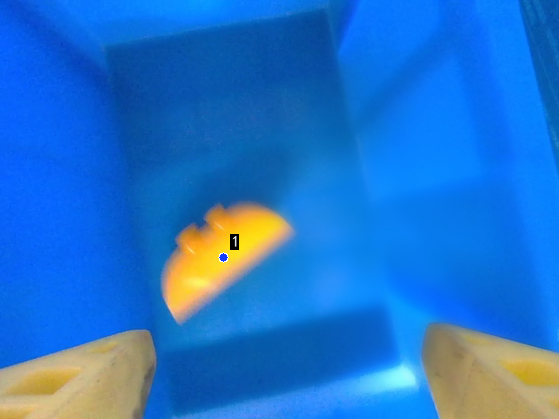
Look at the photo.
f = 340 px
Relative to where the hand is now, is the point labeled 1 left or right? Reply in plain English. Easy: left.
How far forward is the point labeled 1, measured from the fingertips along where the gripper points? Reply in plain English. Roughly 5.9 cm ahead of the tips.
